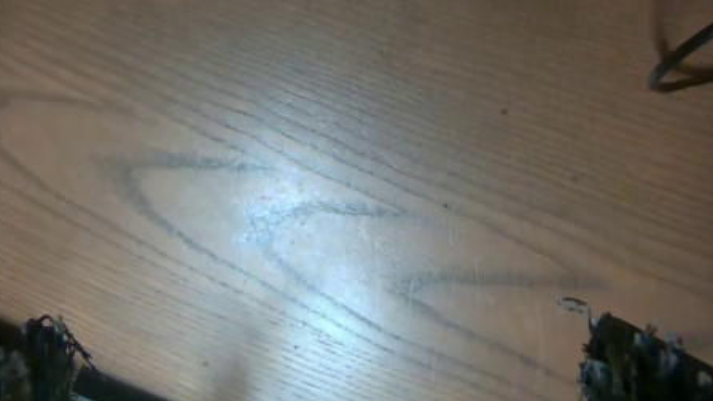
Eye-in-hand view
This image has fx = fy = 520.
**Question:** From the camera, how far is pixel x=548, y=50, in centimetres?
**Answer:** I'd estimate 26.2 centimetres.

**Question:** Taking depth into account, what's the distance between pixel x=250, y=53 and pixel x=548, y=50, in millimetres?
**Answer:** Just about 156 millimetres.

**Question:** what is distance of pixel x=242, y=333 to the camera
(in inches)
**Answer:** I'd estimate 13.5 inches.

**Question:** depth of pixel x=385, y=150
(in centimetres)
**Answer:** Depth: 28.9 centimetres.

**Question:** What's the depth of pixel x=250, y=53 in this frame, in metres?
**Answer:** The depth is 0.282 metres.

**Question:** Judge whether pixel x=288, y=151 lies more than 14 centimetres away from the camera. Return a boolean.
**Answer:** True

